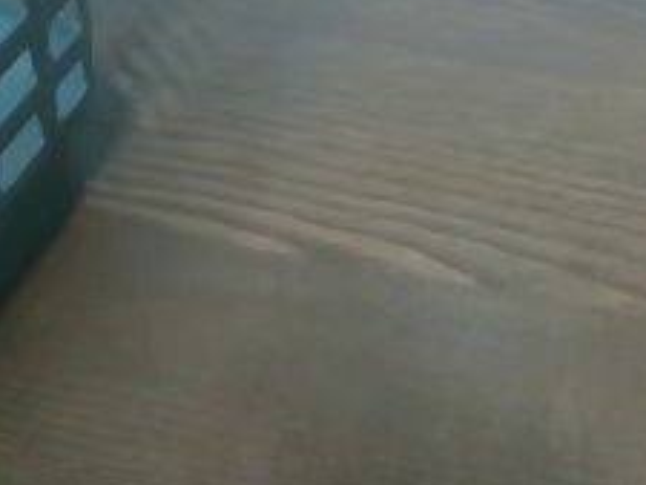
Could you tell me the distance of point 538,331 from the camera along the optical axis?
0.994ft

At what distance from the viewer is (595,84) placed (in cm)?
40.8

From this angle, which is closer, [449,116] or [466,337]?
[466,337]

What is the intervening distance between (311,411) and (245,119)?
151 mm

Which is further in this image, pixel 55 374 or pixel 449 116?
pixel 449 116

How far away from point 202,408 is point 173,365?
0.77 inches

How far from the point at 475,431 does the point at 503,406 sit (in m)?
0.013

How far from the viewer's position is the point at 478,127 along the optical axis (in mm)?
386

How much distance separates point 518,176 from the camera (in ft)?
1.190

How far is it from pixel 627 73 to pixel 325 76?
138mm

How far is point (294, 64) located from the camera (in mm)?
422

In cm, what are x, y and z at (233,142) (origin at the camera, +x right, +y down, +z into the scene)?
(-3.3, -4.0, 38.2)

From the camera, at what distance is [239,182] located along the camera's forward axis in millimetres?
364

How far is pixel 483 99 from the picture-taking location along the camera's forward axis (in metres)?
0.402

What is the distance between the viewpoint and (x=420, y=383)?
291 millimetres

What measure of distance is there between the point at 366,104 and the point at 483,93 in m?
0.052

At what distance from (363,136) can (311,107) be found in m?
0.028

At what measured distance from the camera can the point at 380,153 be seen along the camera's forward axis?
0.374 meters

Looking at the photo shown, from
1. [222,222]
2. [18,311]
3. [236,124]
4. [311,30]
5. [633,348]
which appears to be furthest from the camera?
[311,30]

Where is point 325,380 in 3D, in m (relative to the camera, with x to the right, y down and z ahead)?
(0.002, 0.042, 0.293)

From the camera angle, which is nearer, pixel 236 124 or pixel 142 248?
pixel 142 248

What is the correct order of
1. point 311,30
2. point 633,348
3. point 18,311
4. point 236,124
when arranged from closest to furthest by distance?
point 633,348
point 18,311
point 236,124
point 311,30

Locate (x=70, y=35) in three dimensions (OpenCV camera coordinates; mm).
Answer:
(-76, -64, 309)
